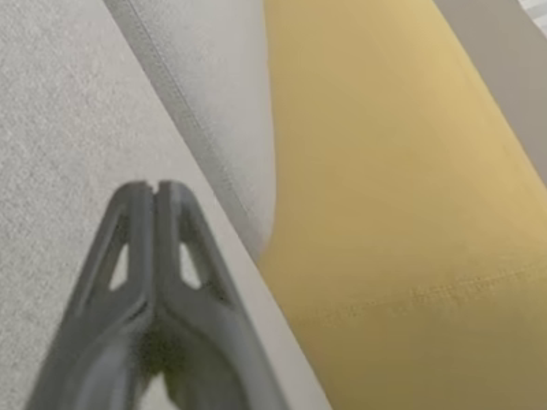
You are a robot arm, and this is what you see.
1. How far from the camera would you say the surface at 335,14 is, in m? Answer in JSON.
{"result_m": 1.356}
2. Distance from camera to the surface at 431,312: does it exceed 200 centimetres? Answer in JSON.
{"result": false}
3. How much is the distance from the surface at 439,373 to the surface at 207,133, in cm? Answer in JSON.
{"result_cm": 42.0}
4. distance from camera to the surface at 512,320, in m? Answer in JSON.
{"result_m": 0.827}
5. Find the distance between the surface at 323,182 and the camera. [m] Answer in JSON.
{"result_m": 0.979}
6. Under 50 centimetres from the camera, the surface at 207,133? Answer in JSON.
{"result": false}
